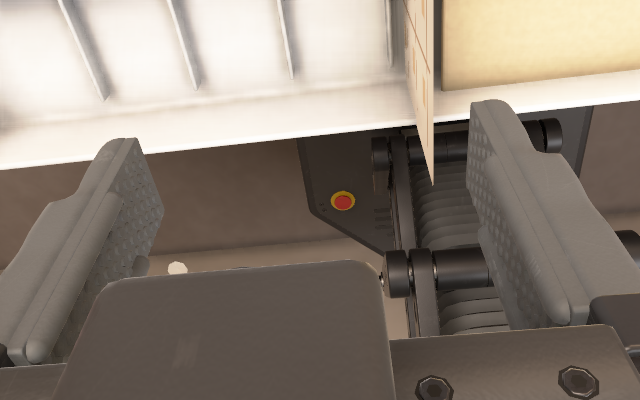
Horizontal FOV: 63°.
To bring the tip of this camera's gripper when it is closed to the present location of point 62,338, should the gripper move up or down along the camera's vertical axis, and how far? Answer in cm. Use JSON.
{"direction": "down", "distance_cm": 4.0}

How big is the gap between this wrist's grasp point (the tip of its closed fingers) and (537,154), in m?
0.066

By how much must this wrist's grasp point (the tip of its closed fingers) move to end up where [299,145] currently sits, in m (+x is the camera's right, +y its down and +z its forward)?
(-0.033, -0.087, 0.799)

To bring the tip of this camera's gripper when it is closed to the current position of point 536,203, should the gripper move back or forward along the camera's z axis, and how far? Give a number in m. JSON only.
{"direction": "back", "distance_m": 0.049}

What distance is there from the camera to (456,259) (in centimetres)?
54.9

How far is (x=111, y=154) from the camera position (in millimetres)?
144

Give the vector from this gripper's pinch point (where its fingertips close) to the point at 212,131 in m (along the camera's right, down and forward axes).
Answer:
(-0.065, -0.032, 0.178)

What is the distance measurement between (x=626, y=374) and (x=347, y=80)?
12.26 inches

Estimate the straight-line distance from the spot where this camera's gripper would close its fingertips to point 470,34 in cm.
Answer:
20.1

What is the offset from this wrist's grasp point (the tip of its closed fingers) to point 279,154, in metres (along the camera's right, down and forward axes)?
(-0.093, -0.097, 1.101)

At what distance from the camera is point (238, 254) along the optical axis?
1.428 m

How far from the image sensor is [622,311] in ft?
0.271

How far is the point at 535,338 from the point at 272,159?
1.211 metres

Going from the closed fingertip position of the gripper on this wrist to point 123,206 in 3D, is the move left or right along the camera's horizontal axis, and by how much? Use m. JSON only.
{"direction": "left", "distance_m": 0.048}

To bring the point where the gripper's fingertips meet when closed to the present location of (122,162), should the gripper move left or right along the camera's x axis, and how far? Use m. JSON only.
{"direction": "left", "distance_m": 0.049}

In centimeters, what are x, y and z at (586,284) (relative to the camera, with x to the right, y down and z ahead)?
(4.5, 1.4, 8.9)

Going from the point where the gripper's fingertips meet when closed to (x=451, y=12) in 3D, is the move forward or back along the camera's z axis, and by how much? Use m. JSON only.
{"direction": "forward", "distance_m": 0.148}

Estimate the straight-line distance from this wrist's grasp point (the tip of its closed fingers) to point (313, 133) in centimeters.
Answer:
16.6

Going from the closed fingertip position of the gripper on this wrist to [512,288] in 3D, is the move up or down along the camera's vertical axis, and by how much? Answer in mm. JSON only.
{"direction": "down", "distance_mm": 32}

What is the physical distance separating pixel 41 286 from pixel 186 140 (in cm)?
23.3
